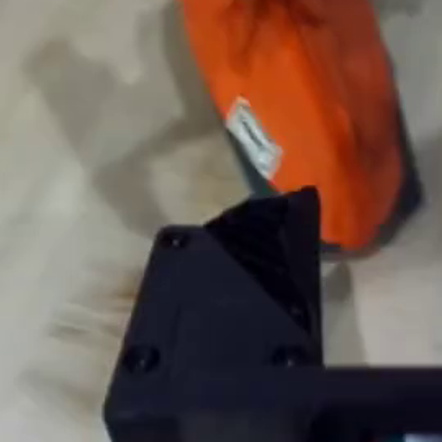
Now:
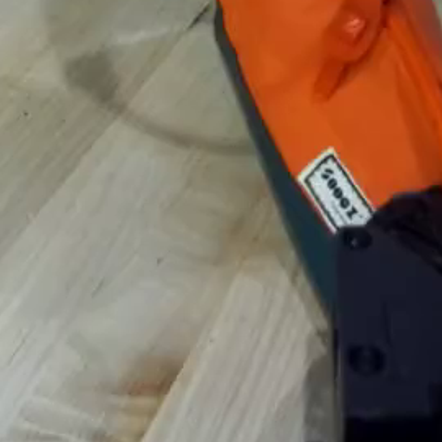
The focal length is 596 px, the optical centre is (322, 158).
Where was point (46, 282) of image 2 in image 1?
[70, 223]
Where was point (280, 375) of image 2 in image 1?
hidden
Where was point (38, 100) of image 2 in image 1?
[58, 83]
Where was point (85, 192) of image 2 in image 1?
[95, 153]
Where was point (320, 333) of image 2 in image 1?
hidden
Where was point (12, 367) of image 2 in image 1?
[50, 285]
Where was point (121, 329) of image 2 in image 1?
[124, 253]
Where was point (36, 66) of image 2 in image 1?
[56, 55]
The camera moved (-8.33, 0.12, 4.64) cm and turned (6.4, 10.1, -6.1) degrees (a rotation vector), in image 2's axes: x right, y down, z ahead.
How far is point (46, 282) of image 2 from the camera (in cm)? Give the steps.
Same point in image 1: (70, 223)
Lens distortion: small
With the camera's turn undone = (70, 223) rotated by (-6.4, -10.1, 6.1) degrees = (-81, 265)
Shift in x = -81 - 46 = -127 px
Pixels from centre = -81 - 322 = -403 px
Depth = (focal length · move right - pixels from centre · move ahead) / shift = (596 · (-8.33) - (-403) · 4.64) / (-127) = (-4964.68 - (-1869.92)) / (-127) = -3094.76 / (-127) = 24.4 cm
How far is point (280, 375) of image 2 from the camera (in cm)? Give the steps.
Same point in image 1: hidden, so can't triangulate
Estimated depth ≈ 22.9 cm
